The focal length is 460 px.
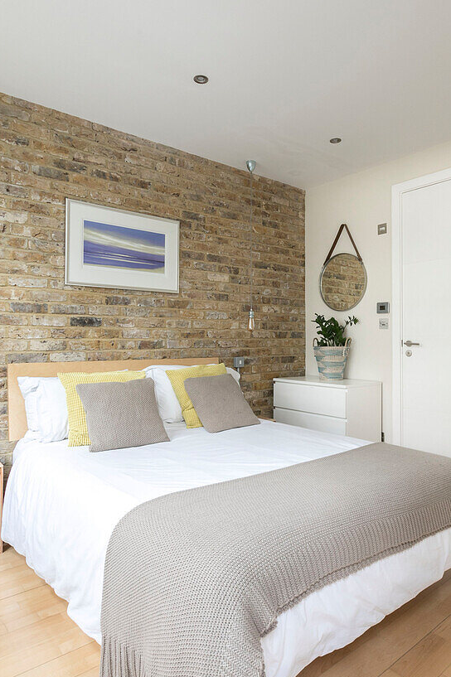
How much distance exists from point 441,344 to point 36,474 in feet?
9.62

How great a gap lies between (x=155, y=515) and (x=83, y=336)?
189cm

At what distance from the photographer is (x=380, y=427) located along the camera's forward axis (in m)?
3.86

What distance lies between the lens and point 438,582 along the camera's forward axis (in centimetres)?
212

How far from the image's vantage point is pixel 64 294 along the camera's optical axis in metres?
3.02

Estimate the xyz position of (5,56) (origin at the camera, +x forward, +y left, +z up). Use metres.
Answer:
(2.51, 1.14, 1.45)

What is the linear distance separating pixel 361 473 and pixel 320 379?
7.65ft

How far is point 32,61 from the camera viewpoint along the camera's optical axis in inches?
100

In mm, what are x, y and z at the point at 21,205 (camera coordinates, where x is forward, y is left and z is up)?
(2854, 1236, 792)

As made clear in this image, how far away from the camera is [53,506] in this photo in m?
1.92

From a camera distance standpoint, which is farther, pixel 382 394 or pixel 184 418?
pixel 382 394

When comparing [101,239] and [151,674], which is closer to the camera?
[151,674]

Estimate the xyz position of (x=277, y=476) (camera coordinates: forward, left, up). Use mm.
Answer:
(1800, -207, -556)

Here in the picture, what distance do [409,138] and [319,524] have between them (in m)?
3.07

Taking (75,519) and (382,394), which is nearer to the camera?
(75,519)

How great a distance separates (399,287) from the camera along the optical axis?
3793 mm

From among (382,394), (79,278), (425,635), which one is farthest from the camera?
(382,394)

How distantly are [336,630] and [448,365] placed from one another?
2562 millimetres

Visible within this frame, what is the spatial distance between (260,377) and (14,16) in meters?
2.96

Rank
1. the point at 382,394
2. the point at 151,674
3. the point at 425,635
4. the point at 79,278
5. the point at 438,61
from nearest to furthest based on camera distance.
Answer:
the point at 151,674 → the point at 425,635 → the point at 438,61 → the point at 79,278 → the point at 382,394

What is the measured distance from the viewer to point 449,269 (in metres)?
3.48

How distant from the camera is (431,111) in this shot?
10.1ft

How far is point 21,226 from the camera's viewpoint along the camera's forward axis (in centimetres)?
285
